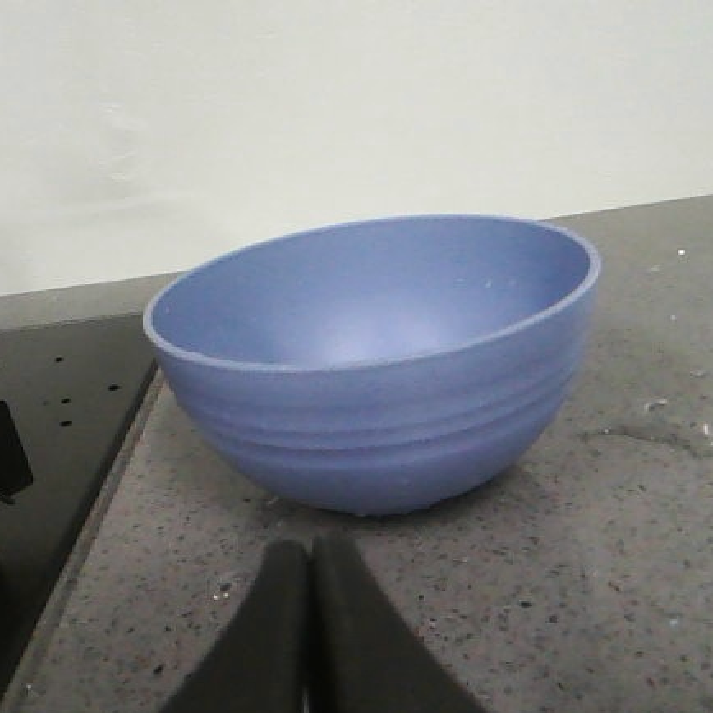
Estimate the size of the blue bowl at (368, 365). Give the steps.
Physical span ≈ 12.1 cm
Opposite edges: (177, 397), (585, 336)
Span in pixels = √((585 - 177)² + (397 - 336)²) = 413 px
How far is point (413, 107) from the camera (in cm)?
55.3
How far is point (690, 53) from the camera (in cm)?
54.7
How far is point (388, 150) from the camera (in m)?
0.56
